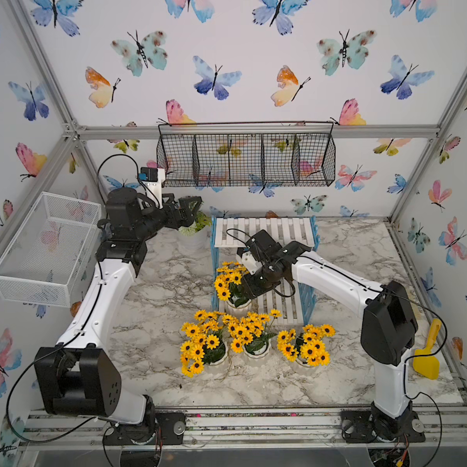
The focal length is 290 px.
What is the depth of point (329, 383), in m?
0.83
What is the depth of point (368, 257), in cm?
110.8
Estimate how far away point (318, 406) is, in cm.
80.0
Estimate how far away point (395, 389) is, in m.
0.59
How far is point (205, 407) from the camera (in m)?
0.80
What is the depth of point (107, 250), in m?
0.57
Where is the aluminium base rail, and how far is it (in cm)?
(295, 425), 76.6 cm
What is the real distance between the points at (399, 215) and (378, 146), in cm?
34.7
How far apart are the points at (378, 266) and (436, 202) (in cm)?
28.9
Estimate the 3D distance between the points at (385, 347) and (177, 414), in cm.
56.2
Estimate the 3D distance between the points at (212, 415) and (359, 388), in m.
0.41
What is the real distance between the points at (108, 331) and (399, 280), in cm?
96.2
